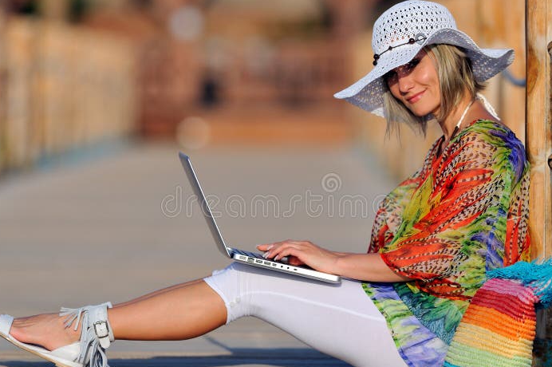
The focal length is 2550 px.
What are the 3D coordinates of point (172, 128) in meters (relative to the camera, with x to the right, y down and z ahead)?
(-2.00, -1.06, 49.42)

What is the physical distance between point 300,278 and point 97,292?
4915mm

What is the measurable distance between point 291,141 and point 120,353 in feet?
125

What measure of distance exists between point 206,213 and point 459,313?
0.85 meters

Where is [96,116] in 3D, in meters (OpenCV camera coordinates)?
(-2.71, -1.01, 38.67)

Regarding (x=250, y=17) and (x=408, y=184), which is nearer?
(x=408, y=184)

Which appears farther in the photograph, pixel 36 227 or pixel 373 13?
pixel 373 13

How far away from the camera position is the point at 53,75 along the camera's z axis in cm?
3126

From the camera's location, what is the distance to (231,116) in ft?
161

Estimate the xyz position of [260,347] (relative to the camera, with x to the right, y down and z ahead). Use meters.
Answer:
(-0.06, 0.58, 9.10)

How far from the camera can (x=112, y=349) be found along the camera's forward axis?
8.77 meters

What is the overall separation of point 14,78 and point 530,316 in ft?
67.5

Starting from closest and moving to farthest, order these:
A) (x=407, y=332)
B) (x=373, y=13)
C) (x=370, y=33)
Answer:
1. (x=407, y=332)
2. (x=370, y=33)
3. (x=373, y=13)

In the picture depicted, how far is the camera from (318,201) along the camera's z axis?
23.4 metres

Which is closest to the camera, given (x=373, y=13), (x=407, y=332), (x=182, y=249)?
(x=407, y=332)

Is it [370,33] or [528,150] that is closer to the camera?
[528,150]

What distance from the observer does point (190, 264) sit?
14.4m

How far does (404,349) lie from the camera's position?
7298 mm

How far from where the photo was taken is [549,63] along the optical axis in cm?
748

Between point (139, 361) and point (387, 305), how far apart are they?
4.43ft

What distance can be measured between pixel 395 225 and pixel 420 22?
3.02 ft

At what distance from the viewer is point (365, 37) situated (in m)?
38.6

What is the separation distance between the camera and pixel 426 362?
7.37 m
